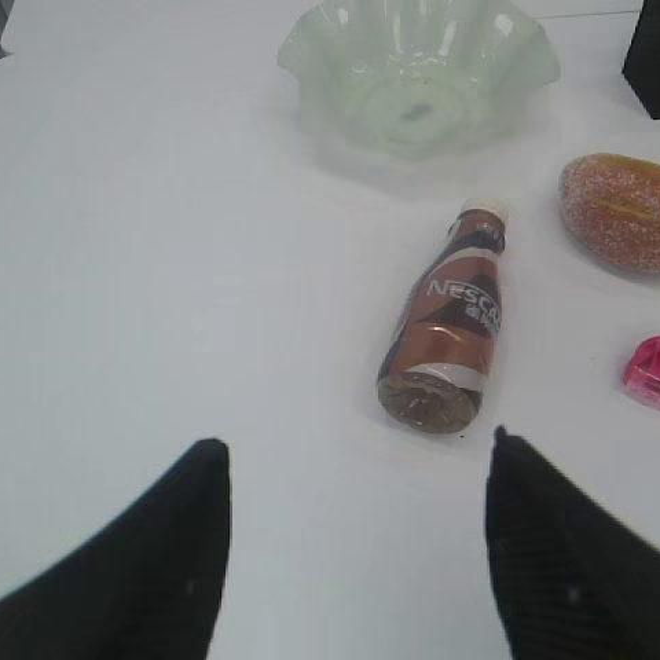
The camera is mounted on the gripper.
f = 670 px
How far ahead of your fingertips is the coffee bottle, counting only the way the gripper faces in mm? Answer: about 213 mm
With respect to the gripper, is the cream plastic cap located on the left or on the right? Answer: right
Relative to the gripper, how far over to the left or right is the coffee bottle in mm? Answer: right 42 mm
Tell me whether the jaws would still fall short of the cream plastic cap once pushed 180 mm along their axis. Write 1 for yes and 0 for no. Answer: 1
